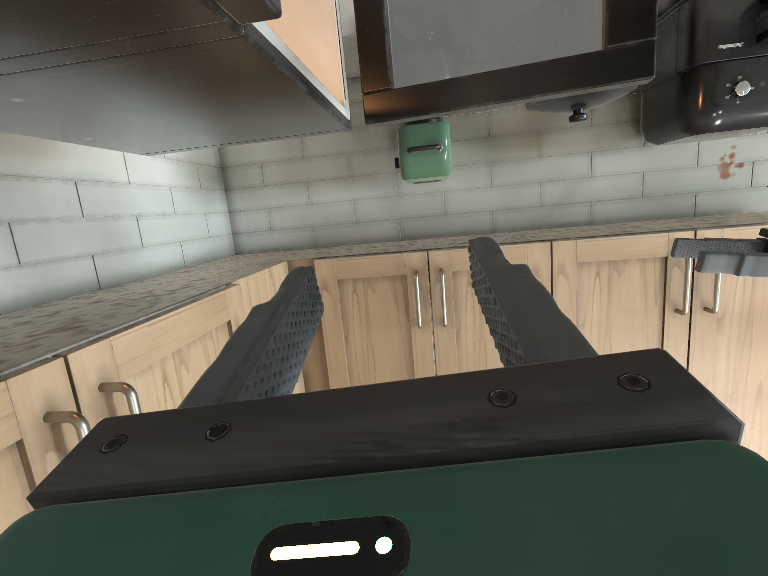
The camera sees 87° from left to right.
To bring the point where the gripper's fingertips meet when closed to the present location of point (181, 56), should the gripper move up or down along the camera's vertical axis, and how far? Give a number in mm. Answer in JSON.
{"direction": "up", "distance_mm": 164}

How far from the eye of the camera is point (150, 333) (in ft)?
1.723

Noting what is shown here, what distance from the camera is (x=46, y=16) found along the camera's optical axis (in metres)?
0.224

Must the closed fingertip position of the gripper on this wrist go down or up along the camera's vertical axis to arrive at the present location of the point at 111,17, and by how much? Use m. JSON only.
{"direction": "up", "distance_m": 0.151}

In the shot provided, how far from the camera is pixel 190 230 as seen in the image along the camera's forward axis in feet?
3.853

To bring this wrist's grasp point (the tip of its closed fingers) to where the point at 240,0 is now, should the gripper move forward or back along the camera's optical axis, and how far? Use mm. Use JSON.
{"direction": "forward", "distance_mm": 44}

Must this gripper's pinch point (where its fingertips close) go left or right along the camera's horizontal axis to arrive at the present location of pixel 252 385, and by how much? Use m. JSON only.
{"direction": "left", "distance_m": 0.040}

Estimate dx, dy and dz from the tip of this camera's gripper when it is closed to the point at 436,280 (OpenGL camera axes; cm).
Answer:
(13.0, 1.4, -84.0)

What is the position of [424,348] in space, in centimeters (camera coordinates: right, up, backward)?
(10.8, -16.1, -106.6)

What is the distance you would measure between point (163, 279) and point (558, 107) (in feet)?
3.348

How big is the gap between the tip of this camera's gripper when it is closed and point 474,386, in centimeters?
11.8

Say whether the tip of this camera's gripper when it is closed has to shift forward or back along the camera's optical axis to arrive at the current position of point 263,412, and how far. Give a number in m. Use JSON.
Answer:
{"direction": "back", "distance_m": 0.111}

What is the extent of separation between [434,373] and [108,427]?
3.397ft

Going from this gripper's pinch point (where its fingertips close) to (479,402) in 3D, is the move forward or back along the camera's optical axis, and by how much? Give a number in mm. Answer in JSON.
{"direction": "back", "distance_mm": 119}

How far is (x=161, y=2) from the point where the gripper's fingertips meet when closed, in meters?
0.201

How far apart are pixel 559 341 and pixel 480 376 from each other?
3.3cm

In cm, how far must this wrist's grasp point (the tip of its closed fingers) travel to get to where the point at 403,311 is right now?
88.0

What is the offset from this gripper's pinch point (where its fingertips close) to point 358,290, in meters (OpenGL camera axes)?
(-0.072, -0.012, -0.879)

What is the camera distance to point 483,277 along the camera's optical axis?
140 millimetres

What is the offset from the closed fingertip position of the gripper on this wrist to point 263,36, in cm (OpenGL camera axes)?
(-9.5, 18.3, -11.5)
